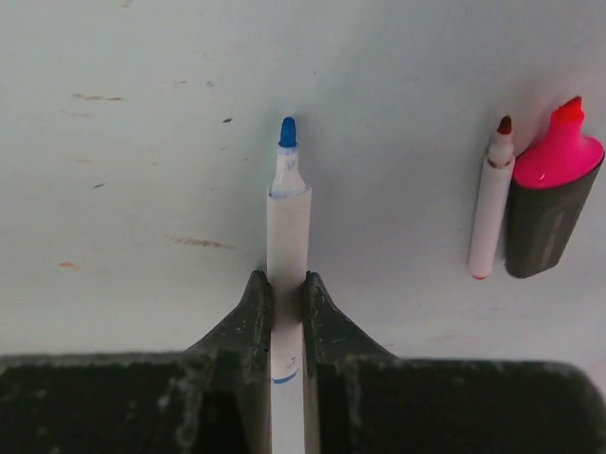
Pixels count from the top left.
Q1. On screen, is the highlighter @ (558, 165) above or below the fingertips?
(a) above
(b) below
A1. a

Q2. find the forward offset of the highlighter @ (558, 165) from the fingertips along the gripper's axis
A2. 1.0 centimeters.

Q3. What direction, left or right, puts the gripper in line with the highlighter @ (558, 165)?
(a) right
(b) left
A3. a

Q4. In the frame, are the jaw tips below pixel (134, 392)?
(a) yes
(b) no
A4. b

